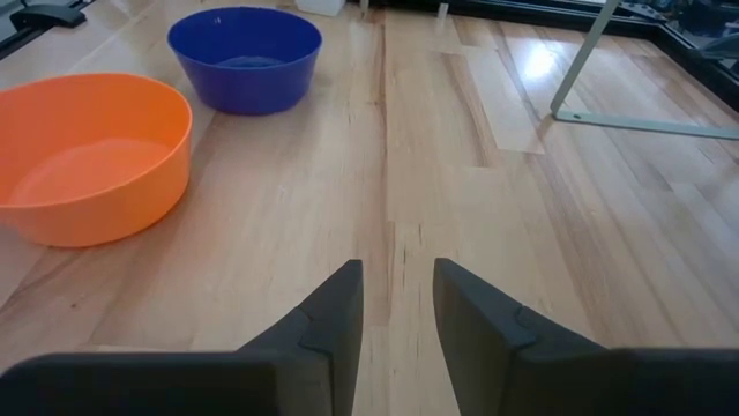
Between point (180, 339) and point (181, 242), the one more in the foreground is point (180, 339).
Of point (374, 319) and point (286, 216), the one farther from the camera is point (286, 216).
Looking through the camera, point (490, 118) is about 0.34 m away.
Point (485, 239) is at a depth of 0.24 m.
Between point (374, 319) and point (490, 118), the distance is 0.23 m.
